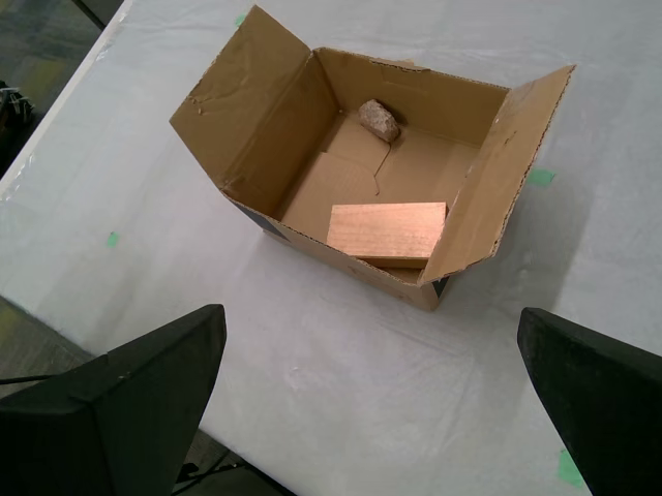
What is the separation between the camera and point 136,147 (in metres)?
0.66

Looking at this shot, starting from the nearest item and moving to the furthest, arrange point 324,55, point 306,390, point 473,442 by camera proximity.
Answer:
point 473,442 < point 306,390 < point 324,55

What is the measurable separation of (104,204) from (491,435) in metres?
0.64

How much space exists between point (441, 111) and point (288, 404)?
1.193ft

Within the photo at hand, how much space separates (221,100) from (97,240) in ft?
1.17

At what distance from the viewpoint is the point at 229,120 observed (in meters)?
0.41

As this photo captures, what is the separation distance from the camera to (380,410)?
0.40m

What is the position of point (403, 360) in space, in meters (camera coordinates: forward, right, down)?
(0.407, 0.067, 0.113)

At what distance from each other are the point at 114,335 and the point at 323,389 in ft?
1.02

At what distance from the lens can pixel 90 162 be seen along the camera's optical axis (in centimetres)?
68.7

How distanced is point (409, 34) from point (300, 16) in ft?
0.67

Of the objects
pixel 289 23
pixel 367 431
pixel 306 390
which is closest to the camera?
pixel 367 431

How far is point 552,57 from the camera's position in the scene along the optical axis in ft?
1.56

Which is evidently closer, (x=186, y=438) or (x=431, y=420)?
(x=186, y=438)

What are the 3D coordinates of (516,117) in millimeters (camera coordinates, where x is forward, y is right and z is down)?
(315, 142, -106)

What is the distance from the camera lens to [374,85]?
0.46 metres

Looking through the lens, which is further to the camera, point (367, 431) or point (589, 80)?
point (589, 80)

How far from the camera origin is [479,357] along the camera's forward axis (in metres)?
0.39

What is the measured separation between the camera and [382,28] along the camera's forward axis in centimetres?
58.5

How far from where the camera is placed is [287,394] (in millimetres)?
433

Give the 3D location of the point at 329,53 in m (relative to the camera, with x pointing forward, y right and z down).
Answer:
(0.452, -0.010, -0.226)

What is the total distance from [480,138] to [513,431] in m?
0.30

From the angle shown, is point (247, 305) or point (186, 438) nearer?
point (186, 438)
